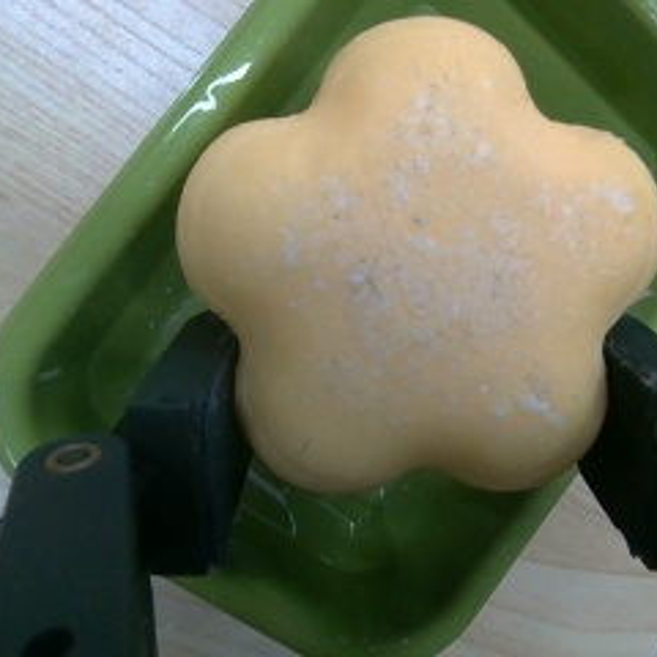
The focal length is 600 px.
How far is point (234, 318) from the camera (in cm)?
7.7
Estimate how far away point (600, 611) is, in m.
0.16
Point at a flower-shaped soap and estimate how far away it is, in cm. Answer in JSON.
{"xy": [420, 228], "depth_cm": 7.1}
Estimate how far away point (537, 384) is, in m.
0.08
